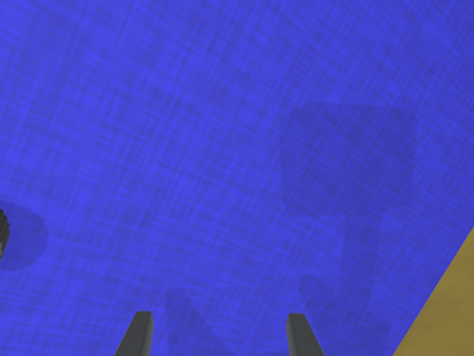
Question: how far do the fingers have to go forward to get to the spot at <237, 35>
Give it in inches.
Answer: 2.7 in.

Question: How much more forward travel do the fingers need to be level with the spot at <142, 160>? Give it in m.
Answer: 0.040 m.

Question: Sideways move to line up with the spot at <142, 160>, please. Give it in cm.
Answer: Left: 3.0 cm.

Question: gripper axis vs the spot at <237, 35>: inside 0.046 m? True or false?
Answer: False.

